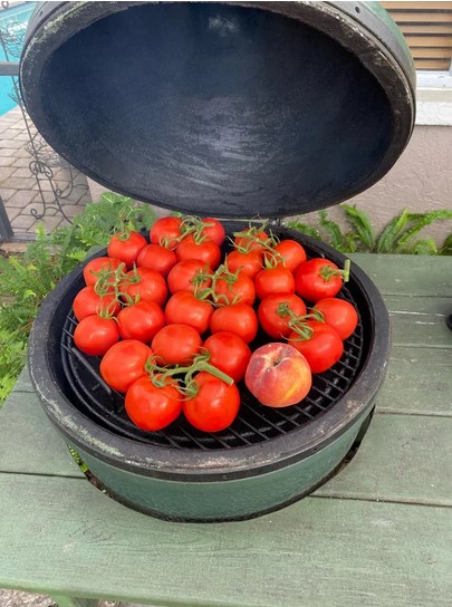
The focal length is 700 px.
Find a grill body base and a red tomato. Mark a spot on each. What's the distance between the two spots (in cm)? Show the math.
Grill body base: at (226, 490), depth ≈ 82.7 cm
Red tomato: at (212, 404), depth ≈ 81.5 cm
Offset across the image ≈ 10.4 cm
Depth offset = 82.7 − 81.5 = 1.2 cm
Straight-line distance = √(offset across the image² + depth offset²) = √(10.4² + 1.2²) = 10.5 cm
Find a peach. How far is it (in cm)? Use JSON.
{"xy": [278, 375], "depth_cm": 81.5}
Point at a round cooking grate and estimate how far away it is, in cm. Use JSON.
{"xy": [250, 407], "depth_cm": 90.0}
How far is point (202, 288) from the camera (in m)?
0.952
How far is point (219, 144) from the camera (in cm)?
102.7
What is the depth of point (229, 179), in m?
1.032
